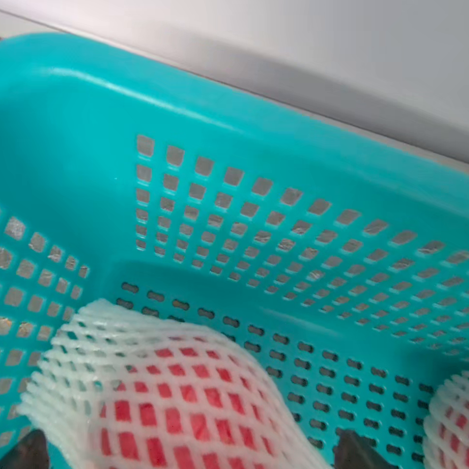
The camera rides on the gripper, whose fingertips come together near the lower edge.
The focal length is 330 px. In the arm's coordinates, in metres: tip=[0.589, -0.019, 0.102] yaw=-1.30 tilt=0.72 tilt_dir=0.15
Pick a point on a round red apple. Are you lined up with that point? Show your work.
Round red apple: pixel (184, 425)
Where the gripper would land if lowered vertically: (187, 444)
Gap right in the picture ≈ -0.001 m
Gap up in the picture ≈ 0.004 m
Picture right, in the arm's axes = (cos(yaw), sin(yaw)) = (cos(-1.30), sin(-1.30)) = (0.267, -0.964)
Picture up, in the arm's axes = (-sin(yaw), cos(yaw)) = (0.964, 0.267)
Move = gap right × picture right + gap up × picture up = -0.001 × (0.267, -0.964) + 0.004 × (0.964, 0.267) = (0.004, 0.002) m
Target = tip + move = (0.589, -0.019) + (0.004, 0.002) = (0.593, -0.017) m
Length of the move = √(0.004² + 0.002²) = 0.004 m
Lined up (within 0.02 m)? 0.004 < 0.02, so yes
